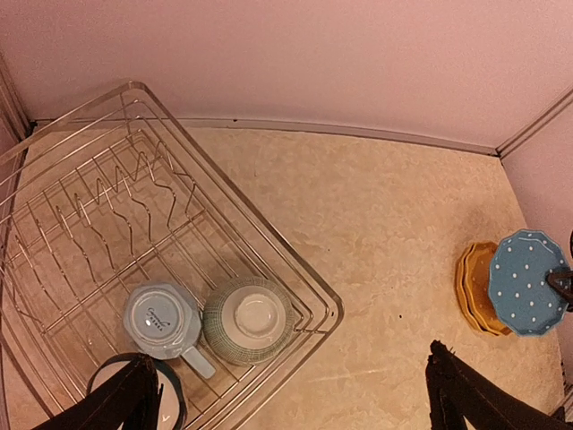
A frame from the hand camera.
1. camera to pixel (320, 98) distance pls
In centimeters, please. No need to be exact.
54
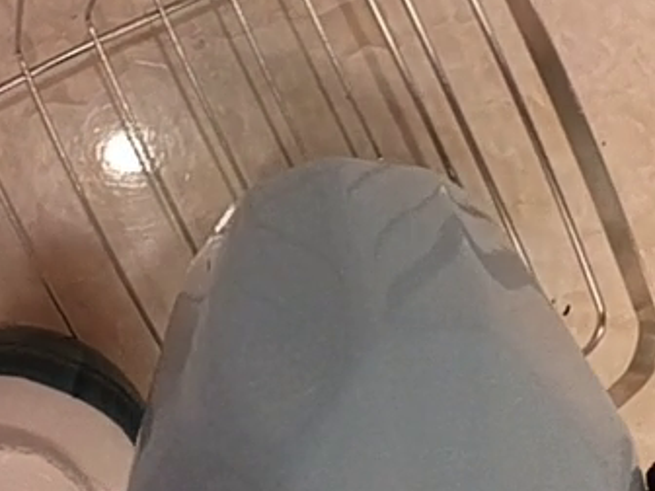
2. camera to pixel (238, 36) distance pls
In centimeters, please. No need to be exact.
30
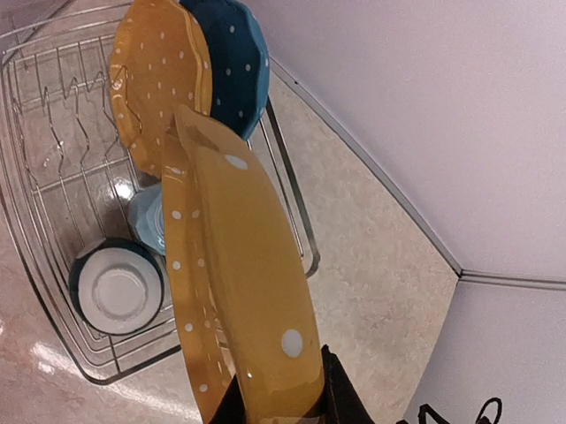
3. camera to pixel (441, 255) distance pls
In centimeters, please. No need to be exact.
78
